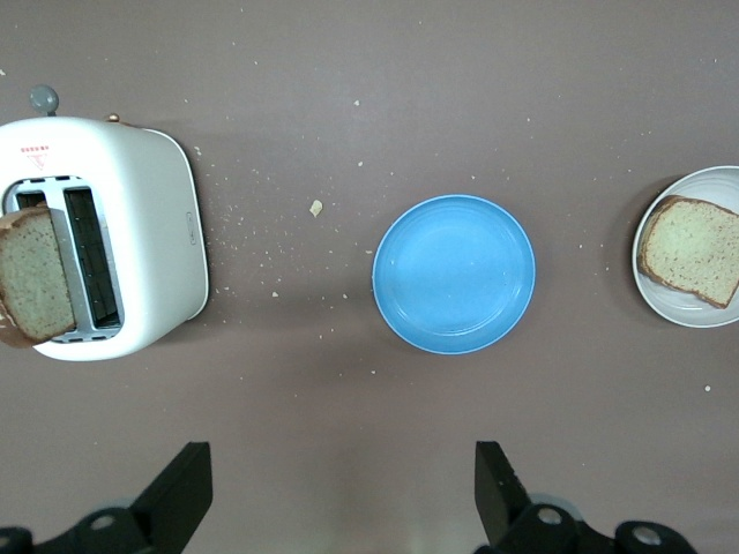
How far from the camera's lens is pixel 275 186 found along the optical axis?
544 mm

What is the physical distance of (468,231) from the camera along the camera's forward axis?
0.551 m

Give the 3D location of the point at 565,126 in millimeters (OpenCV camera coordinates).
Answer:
(229, -186, 531)

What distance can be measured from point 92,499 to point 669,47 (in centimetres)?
95.0

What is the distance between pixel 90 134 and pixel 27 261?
118 millimetres

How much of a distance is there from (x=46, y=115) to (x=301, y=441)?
470mm

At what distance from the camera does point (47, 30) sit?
50.7cm

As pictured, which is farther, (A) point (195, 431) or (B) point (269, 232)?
(A) point (195, 431)

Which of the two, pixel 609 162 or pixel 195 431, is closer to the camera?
pixel 609 162

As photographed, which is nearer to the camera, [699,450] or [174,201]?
[174,201]

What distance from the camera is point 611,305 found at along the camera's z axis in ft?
1.895

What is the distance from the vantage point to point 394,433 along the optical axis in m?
0.613

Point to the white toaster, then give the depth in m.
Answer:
(150, 238), 0.417 m

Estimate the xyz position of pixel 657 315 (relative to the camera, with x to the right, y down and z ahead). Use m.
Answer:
(0.372, 0.044, 0.581)

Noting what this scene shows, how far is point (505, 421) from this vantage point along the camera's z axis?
2.003ft

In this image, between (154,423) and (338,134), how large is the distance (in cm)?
45.7

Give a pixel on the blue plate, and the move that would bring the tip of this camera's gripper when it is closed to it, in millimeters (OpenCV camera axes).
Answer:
(454,272), offset (112, -74, 398)

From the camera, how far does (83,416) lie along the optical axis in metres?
0.605

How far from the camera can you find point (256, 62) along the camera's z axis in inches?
20.27
